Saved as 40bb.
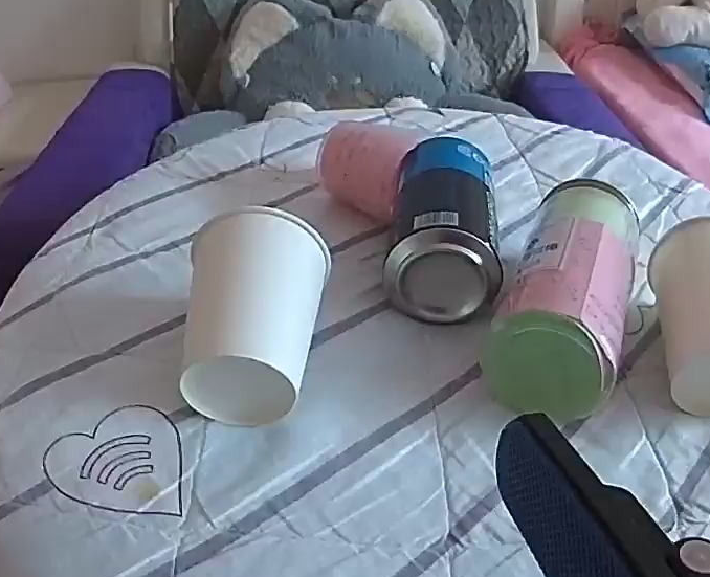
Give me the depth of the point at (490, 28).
110.5 centimetres

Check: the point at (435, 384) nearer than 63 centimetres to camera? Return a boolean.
true

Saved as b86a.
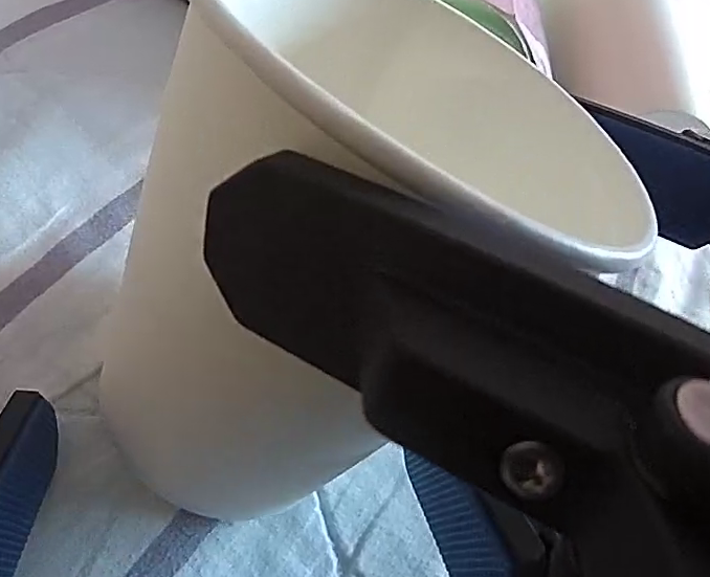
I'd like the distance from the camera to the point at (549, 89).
10.8 centimetres

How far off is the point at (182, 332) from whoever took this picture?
8.2 centimetres

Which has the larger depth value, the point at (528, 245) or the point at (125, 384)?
the point at (125, 384)

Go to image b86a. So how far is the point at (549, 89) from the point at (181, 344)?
7.6 centimetres

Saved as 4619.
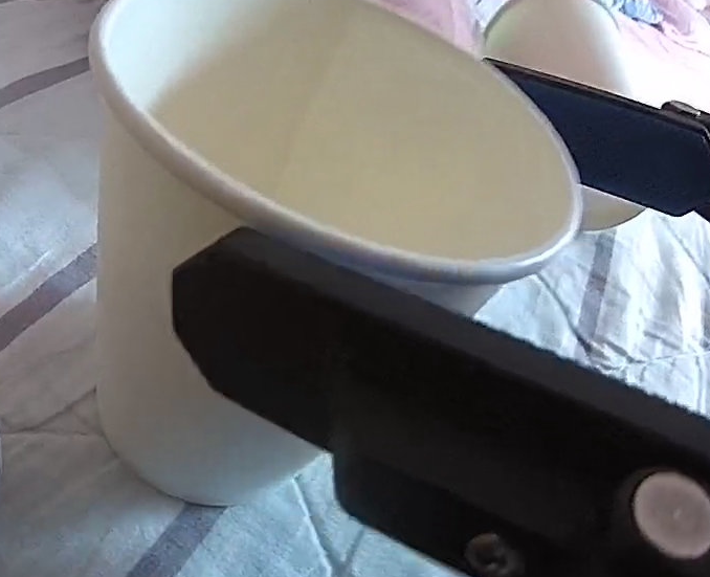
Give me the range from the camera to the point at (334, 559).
12.8 centimetres

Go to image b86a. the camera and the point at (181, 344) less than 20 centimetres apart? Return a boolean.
true

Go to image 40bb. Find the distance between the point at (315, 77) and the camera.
99.8 centimetres

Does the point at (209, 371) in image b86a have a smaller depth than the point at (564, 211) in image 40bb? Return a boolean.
true

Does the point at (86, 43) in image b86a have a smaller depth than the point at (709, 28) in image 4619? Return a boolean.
true

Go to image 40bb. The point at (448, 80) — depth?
105.7 centimetres

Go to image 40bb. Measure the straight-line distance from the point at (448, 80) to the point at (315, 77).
23.3 centimetres

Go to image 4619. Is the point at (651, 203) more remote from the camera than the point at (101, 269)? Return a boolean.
true

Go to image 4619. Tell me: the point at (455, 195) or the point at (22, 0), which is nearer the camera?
the point at (455, 195)

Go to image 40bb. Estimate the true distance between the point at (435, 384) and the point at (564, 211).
11.8 centimetres

